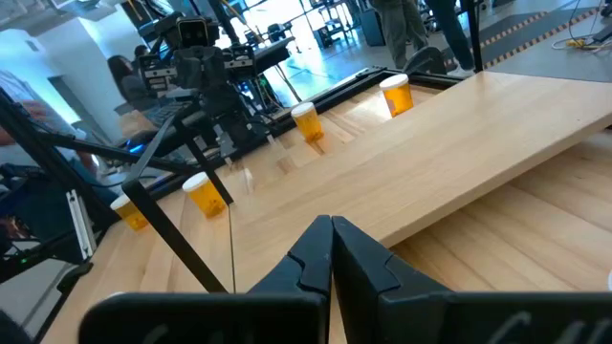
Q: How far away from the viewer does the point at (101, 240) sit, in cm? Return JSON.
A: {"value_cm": 65}
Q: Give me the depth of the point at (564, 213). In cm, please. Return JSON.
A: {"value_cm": 25}
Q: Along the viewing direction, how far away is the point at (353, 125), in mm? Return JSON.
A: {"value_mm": 590}
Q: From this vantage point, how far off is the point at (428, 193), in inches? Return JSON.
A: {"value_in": 11}
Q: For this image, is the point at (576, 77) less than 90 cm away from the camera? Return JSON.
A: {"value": false}
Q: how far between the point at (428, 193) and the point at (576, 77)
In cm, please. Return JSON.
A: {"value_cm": 244}
